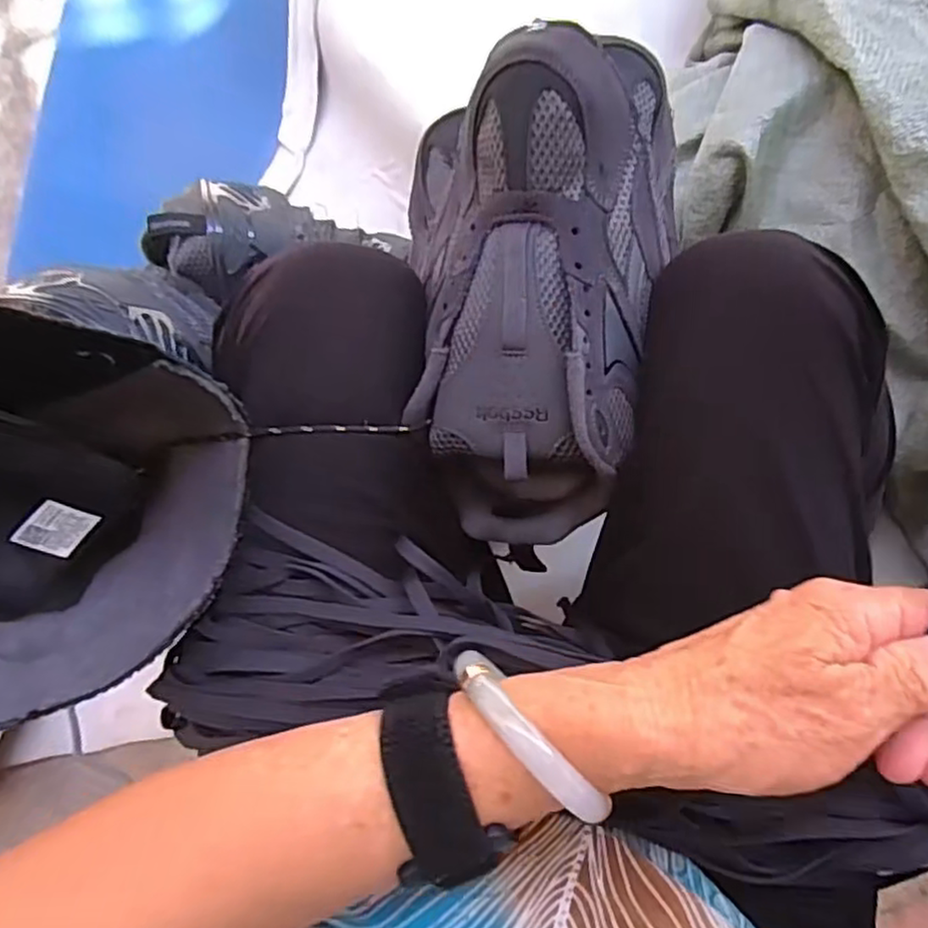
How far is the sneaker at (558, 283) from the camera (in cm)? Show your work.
Edges: (549, 20), (532, 547)
Real span across the view ≈ 27.7 cm
Span in the image = √((549 - 532)² + (547 - 20)²) = 527 px
Focal length ≈ 670 px
Distance from the camera = focal length · real span / span in the image = 670 · 27.7 / 527 = 35.2 cm
